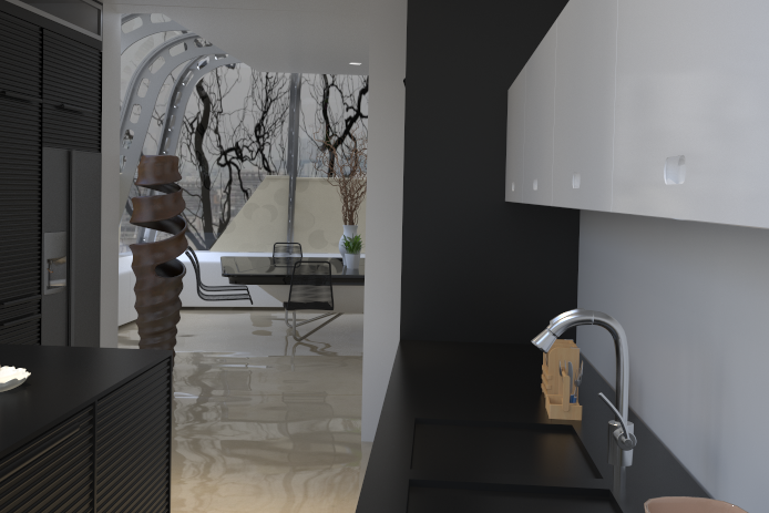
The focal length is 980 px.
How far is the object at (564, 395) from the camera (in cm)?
312.5
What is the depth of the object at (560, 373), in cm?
336.8
